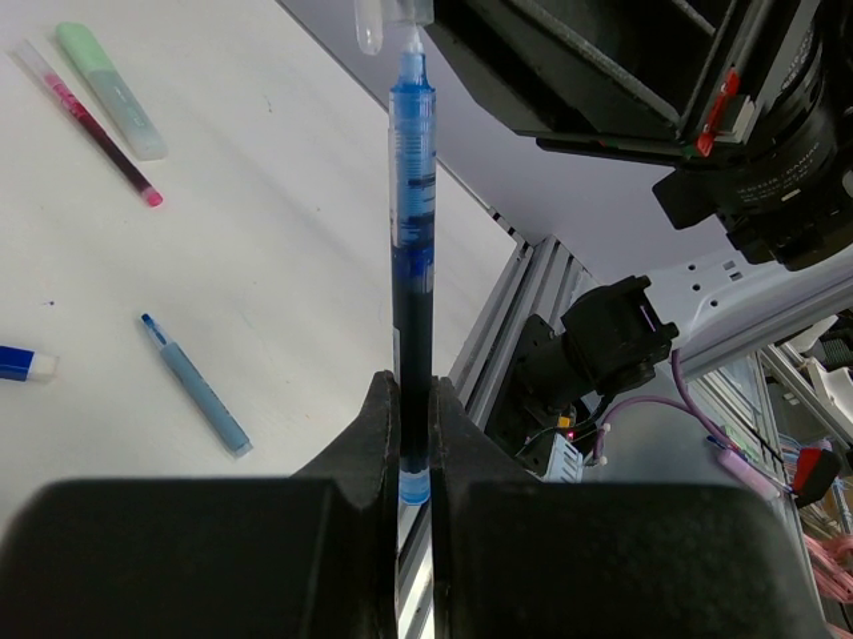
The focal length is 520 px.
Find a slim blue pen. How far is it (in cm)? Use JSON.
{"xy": [229, 431], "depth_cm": 30.7}
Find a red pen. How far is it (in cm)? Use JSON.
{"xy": [24, 52], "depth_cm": 36.1}
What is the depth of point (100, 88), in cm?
37.4
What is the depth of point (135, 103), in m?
0.38
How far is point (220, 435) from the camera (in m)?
0.31
